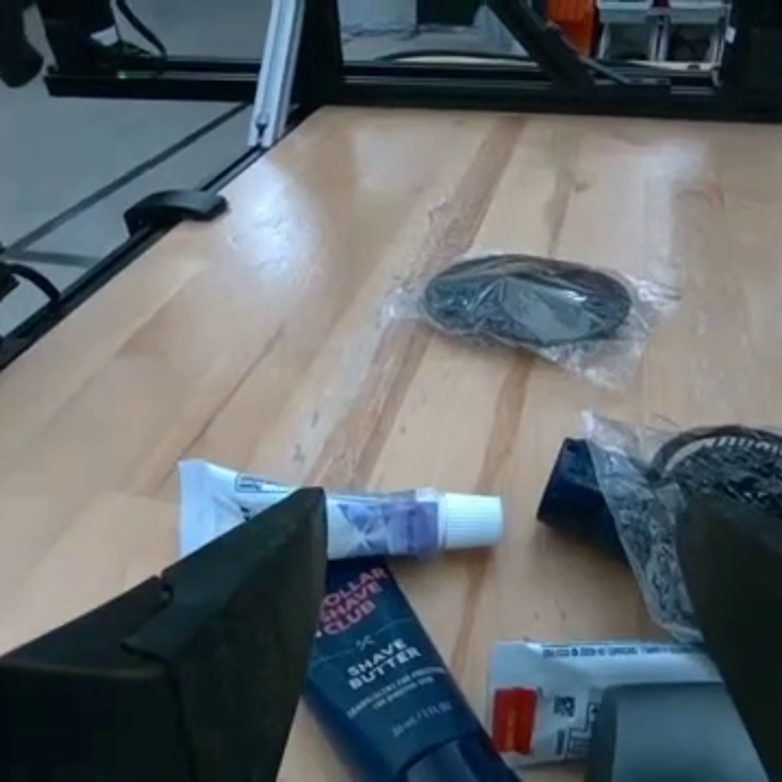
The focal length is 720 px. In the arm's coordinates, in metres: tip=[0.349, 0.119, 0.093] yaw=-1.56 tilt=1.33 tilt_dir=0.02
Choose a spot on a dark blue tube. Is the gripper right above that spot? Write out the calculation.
Dark blue tube: at (363, 650)
Where the gripper would land: (498, 760)
Gap right in the image ≈ -0.030 m
Gap up in the image ≈ 0.027 m
Image right, in the arm's axes = (cos(yaw), sin(yaw)) = (cos(-1.56), sin(-1.56)) = (0.011, -1.000)
Image up, in the arm's axes = (-sin(yaw), cos(yaw)) = (1.000, 0.011)
Move = gap right * image right + gap up * image up = -0.030 * (0.011, -1.000) + 0.027 * (1.000, 0.011) = (0.027, 0.030) m
Target = tip + move = (0.349, 0.119) + (0.027, 0.030) = (0.376, 0.149) m
Length of the move = sqrt(0.027^2 + 0.030^2) = 0.040 m
Lined up (within 0.02 m)? 0.040 >= 0.02, so no
